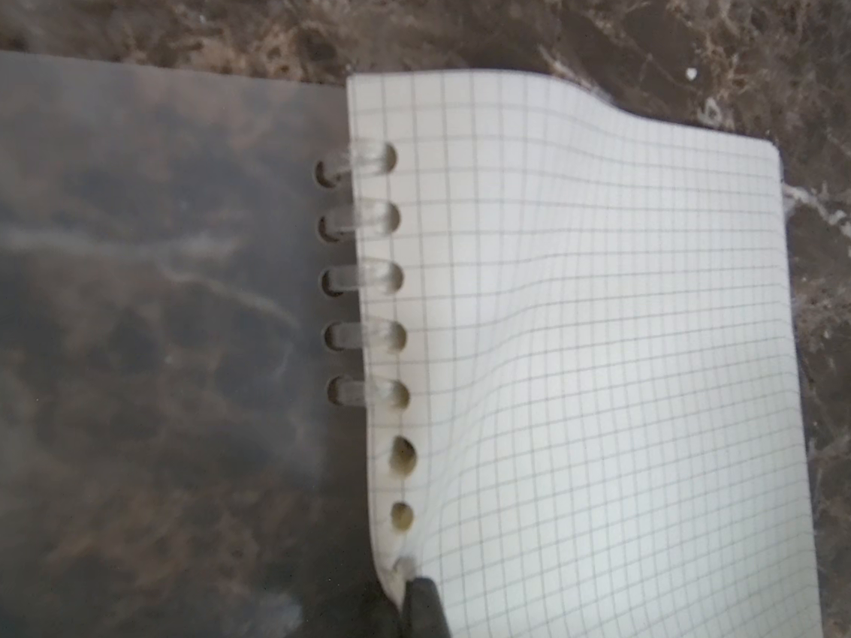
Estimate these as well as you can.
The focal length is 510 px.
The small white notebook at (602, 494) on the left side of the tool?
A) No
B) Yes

A)

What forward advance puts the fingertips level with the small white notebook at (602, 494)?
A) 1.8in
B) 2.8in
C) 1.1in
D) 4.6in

C)

